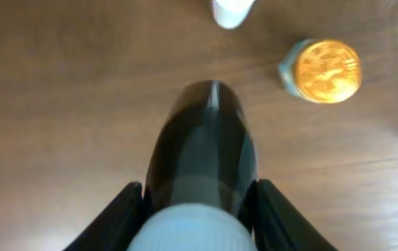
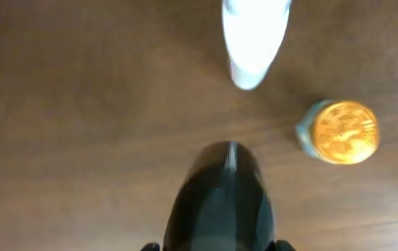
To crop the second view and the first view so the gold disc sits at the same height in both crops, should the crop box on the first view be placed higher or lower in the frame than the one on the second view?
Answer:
higher
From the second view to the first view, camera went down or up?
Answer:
down
